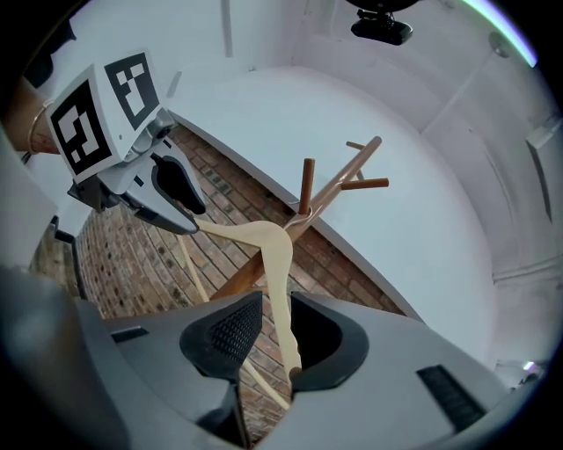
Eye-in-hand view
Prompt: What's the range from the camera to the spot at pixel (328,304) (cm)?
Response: 7.9

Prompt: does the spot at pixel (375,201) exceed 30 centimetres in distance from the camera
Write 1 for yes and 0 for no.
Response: 1

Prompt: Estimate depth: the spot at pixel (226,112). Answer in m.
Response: 0.580

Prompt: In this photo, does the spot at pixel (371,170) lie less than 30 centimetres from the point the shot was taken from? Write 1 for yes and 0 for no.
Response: 0

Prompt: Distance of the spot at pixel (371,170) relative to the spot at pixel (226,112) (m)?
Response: 0.809

